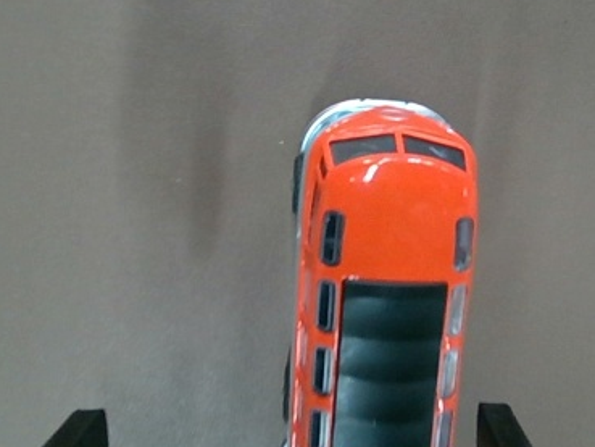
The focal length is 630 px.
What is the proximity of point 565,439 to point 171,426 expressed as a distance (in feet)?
0.473

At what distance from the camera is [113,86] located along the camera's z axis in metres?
0.201

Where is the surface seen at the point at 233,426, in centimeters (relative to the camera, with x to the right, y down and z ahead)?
(-2.3, 7.2, 22.8)

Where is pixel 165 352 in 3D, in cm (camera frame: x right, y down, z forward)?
(-4.5, 4.4, 22.1)

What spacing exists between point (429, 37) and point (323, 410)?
4.69 inches

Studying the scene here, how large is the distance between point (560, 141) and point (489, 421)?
10.8cm

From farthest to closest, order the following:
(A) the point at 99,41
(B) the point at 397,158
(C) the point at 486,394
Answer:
(C) the point at 486,394
(A) the point at 99,41
(B) the point at 397,158

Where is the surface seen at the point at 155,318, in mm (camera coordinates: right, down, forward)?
(-48, 32, 219)

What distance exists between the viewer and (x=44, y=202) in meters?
0.209

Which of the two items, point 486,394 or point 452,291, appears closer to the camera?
point 452,291

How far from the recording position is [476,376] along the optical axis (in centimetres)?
22.5

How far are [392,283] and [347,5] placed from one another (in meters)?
0.091

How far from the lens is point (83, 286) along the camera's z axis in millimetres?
216

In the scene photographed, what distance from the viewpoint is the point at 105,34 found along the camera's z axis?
7.75 inches

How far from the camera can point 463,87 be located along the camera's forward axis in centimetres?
20.1

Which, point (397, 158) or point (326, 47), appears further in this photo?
point (326, 47)

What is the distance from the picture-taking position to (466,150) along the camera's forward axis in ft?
0.563

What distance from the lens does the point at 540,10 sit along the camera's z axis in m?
0.195

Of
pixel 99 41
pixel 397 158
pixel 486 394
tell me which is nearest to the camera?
pixel 397 158

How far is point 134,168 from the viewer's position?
20.7 centimetres

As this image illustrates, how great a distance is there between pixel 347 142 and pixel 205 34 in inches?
2.53

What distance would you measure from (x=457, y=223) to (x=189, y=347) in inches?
4.21
